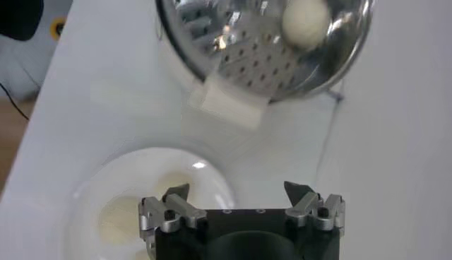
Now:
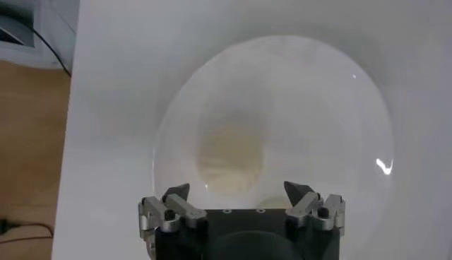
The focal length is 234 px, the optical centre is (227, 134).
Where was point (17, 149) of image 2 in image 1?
out of view
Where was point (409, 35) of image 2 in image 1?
[256, 147]
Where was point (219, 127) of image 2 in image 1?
[117, 197]
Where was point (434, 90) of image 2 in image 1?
[272, 181]
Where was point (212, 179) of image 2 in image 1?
[108, 231]
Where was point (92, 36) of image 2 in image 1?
[37, 133]
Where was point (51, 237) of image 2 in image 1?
out of view
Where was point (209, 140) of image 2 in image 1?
[109, 205]
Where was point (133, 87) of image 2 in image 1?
[60, 167]
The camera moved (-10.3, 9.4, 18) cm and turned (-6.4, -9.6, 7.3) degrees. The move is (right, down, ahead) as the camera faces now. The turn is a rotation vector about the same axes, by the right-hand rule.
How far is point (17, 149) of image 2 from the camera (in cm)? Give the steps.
Same point in image 1: out of view, so can't triangulate
Depth: about 87.8 cm
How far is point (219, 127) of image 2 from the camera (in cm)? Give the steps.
Same point in image 1: (117, 197)
Lens distortion: small
Corrected for the turn = (117, 197) rotated by (6.4, 9.6, -7.3) degrees = (170, 177)
Shift in y = 177 - 127 = 50 px
Pixels from centre = 177 - 134 = 43 px
Depth = (focal length * move down - pixels from centre * move ahead) / shift = (234 * 9.4 - 43 * 18) / 50 = (2199.6 - 774) / 50 = 1425.6 / 50 = 28.5 cm
